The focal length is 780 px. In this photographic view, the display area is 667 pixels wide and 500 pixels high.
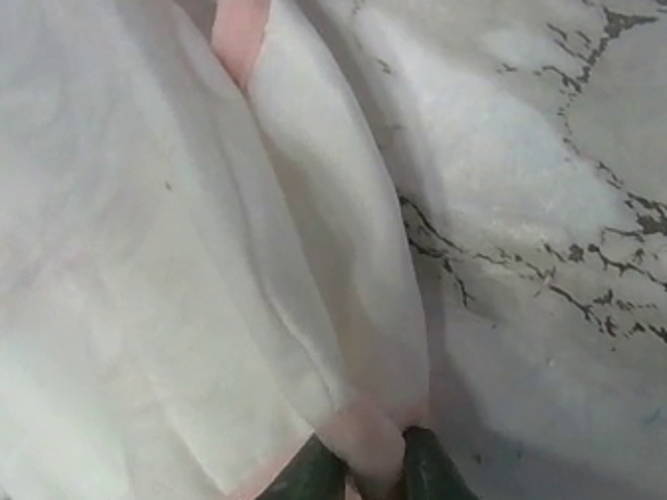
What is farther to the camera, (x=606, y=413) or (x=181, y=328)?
(x=181, y=328)

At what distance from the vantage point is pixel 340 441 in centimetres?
14.4

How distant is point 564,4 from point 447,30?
20 millimetres

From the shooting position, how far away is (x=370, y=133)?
142 mm

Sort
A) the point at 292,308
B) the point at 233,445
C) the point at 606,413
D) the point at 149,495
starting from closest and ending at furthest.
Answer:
the point at 606,413 < the point at 292,308 < the point at 233,445 < the point at 149,495

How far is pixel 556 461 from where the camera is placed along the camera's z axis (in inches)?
5.27

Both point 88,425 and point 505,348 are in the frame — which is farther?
point 88,425

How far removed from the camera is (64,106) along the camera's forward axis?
0.18 meters

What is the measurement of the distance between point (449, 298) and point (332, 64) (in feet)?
0.15

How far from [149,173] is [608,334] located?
0.321 ft

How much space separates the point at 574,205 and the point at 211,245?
7.4 cm

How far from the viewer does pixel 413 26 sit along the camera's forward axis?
0.441 feet

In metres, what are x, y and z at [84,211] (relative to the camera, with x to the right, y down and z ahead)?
(-0.055, -0.008, 0.182)

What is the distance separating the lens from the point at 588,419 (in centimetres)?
12.9

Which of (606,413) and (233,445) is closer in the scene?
(606,413)

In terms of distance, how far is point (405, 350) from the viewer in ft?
0.47

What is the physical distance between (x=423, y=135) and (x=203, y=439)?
0.284 feet

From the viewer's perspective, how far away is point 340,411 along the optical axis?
14.5cm

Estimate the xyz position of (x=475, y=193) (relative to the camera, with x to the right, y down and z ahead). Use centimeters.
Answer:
(2.4, -1.0, 13.4)

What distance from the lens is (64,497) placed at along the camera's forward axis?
0.21m

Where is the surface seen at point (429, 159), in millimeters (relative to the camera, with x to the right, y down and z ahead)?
(17, -15, 137)

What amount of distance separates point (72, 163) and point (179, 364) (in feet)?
0.16

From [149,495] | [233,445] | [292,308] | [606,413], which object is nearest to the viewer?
[606,413]
